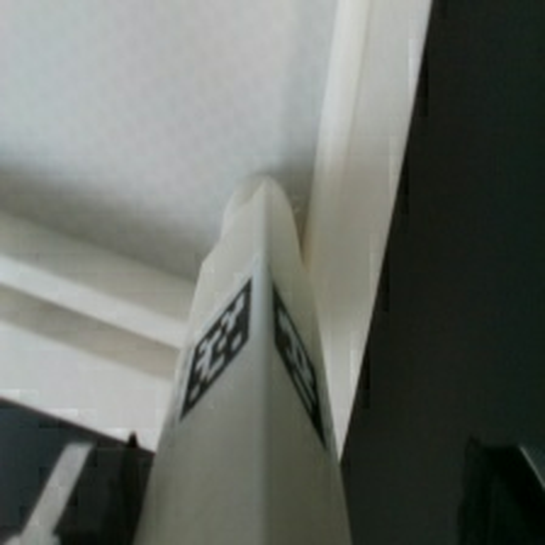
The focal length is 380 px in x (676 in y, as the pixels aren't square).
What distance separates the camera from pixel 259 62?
0.158m

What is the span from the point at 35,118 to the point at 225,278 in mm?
101

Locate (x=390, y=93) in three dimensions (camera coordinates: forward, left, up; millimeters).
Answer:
(135, -40, 35)

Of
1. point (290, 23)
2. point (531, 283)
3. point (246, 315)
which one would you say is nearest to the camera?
point (246, 315)

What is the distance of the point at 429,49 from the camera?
0.160m

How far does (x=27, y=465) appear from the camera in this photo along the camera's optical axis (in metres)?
0.195

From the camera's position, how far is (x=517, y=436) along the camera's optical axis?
0.658 feet

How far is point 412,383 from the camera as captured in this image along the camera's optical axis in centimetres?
19.2

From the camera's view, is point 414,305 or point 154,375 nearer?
point 154,375

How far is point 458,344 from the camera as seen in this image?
0.188m

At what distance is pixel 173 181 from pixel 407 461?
14.1 centimetres

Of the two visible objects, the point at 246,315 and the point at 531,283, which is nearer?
the point at 246,315

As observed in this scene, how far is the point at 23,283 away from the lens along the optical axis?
0.153 meters

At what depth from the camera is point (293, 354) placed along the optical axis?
9.4 centimetres

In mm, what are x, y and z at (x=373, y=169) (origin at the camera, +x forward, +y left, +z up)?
(141, -36, 20)

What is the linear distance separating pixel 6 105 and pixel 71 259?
0.043 m

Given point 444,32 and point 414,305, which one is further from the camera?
point 414,305

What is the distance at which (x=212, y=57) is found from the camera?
157mm

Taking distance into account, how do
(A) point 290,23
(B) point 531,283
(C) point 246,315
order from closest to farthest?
(C) point 246,315 < (A) point 290,23 < (B) point 531,283

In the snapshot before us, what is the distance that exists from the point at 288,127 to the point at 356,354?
0.060 meters

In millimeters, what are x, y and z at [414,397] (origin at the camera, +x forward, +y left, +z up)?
(194, -70, -37)

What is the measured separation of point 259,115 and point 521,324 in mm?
139

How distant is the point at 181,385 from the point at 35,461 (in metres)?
0.141
